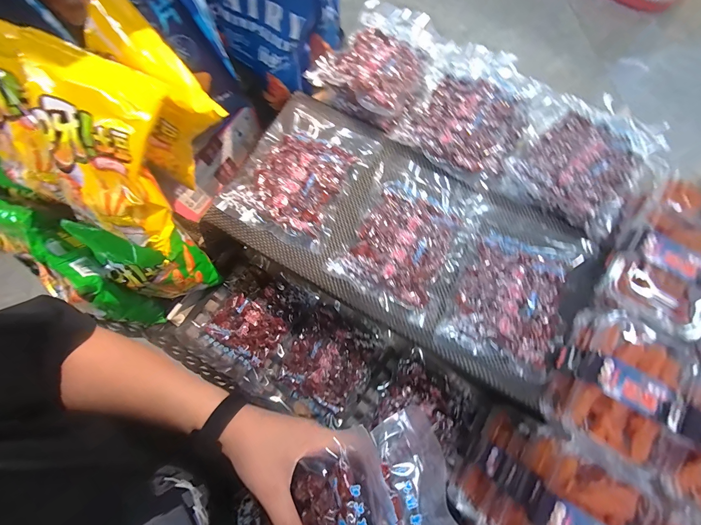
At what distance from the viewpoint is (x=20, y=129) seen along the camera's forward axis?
1.249ft

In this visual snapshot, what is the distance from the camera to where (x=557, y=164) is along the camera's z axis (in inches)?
19.18

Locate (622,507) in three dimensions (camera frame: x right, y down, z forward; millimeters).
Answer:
(299, 271, 331)

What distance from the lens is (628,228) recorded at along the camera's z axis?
17.48 inches

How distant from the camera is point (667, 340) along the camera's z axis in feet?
1.32

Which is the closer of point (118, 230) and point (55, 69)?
point (55, 69)

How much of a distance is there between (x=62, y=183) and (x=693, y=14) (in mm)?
2821

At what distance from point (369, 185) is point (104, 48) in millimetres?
380

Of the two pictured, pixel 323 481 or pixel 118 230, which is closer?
pixel 323 481

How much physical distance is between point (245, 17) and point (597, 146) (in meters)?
0.62

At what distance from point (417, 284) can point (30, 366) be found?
0.43 m

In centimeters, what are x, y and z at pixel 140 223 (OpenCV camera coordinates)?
(-26.6, -4.9, 38.0)

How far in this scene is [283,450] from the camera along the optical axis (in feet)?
0.98

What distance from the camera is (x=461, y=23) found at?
1.75 m

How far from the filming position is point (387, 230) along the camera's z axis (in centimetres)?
48.6

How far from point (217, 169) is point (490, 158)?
0.54 meters

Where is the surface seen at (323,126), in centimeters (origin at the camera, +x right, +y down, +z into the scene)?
(-4.9, -25.0, 55.1)

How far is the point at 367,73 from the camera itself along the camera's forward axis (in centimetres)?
52.7

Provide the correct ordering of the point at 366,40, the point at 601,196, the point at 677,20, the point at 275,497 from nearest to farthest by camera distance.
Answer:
the point at 275,497, the point at 601,196, the point at 366,40, the point at 677,20

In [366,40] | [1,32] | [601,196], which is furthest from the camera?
[366,40]

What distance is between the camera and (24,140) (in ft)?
1.27

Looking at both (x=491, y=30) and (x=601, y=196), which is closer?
(x=601, y=196)

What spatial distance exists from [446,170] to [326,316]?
350 mm
